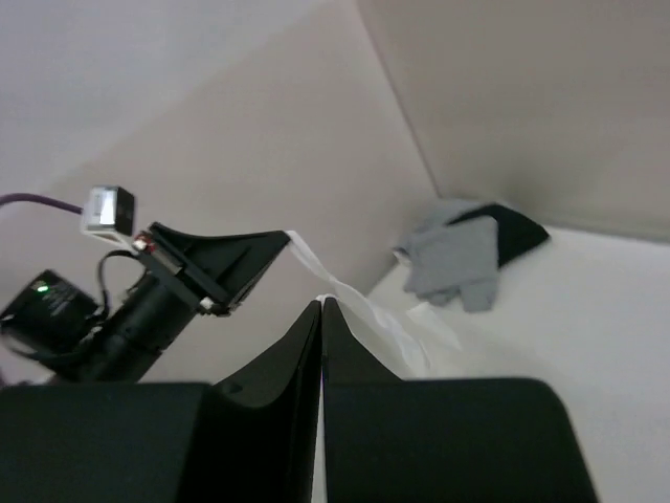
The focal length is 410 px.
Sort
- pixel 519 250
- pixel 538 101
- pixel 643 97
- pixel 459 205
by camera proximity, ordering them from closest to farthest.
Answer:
pixel 643 97
pixel 538 101
pixel 519 250
pixel 459 205

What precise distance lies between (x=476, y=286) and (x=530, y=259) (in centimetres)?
12.2

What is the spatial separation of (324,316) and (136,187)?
0.682m

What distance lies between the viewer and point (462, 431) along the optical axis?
0.031 metres

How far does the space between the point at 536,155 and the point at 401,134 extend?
33.4 cm

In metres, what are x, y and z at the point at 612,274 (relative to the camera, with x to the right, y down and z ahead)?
(0.451, 0.031, 0.666)

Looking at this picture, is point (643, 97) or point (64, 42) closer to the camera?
point (643, 97)

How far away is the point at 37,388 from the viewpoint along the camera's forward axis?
1.36 inches

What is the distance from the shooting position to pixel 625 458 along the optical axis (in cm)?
47.4

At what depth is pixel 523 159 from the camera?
801mm

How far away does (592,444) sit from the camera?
50.1 centimetres

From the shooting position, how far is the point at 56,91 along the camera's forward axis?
0.614 meters

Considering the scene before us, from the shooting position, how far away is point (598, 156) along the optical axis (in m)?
0.677

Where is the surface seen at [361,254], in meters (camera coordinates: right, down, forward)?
(0.061, -0.003, 1.009)

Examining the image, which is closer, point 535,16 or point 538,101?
point 535,16

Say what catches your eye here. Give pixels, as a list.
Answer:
- camisole (345,293)

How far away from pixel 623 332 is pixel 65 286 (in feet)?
2.261

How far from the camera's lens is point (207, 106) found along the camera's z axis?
740 millimetres
